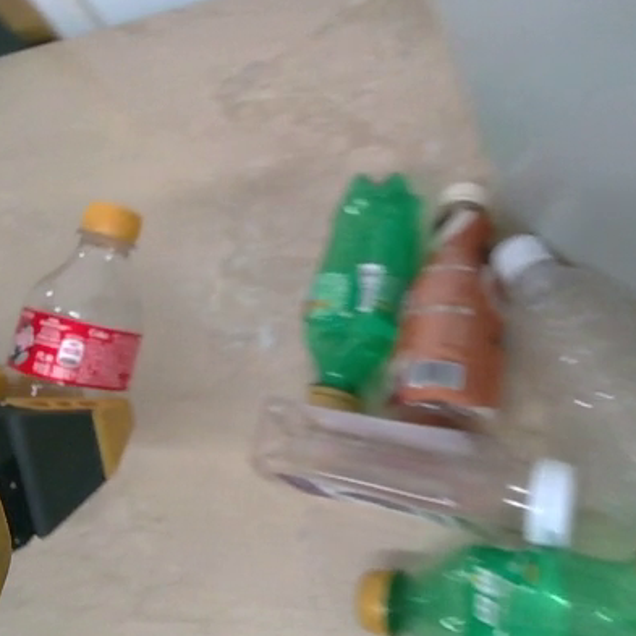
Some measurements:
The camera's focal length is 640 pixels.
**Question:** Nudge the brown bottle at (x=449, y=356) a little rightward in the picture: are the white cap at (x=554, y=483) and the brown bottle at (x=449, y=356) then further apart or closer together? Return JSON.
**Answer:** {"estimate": "closer together"}

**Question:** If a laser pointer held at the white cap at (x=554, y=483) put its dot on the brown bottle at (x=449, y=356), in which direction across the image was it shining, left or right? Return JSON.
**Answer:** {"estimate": "left"}

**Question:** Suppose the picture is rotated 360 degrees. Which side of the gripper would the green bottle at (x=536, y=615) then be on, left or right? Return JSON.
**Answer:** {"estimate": "right"}

